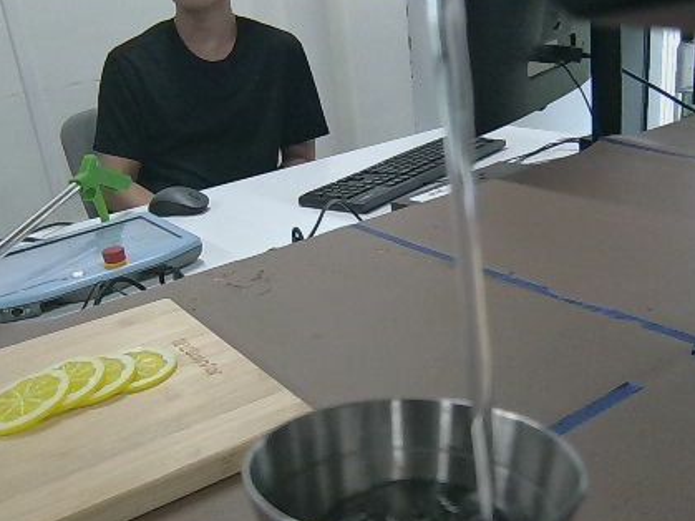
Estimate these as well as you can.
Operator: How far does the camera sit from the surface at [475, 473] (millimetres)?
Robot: around 153 millimetres
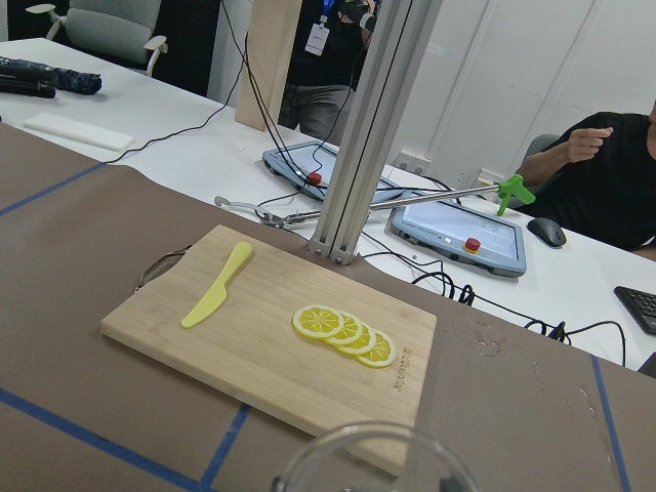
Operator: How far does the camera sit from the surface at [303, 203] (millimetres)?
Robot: around 1030 millimetres
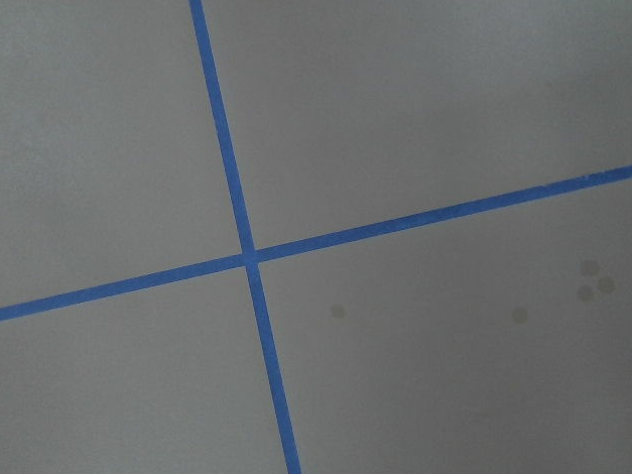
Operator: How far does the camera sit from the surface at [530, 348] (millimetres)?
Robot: around 354 millimetres
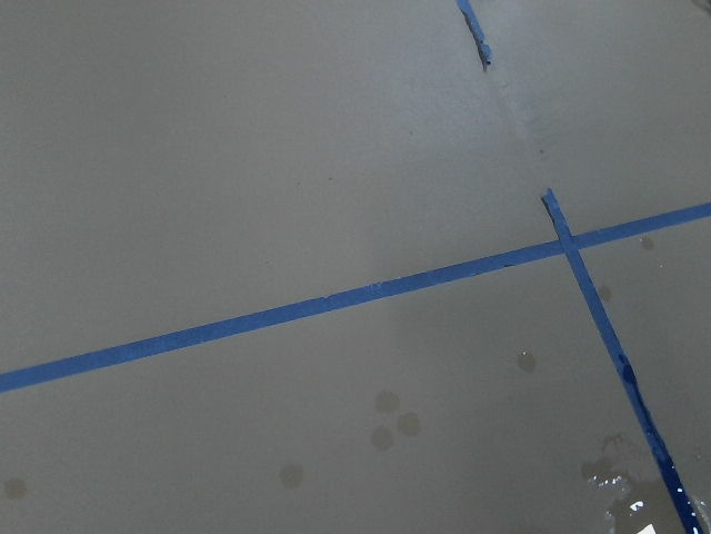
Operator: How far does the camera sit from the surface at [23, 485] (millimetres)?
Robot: around 260 millimetres
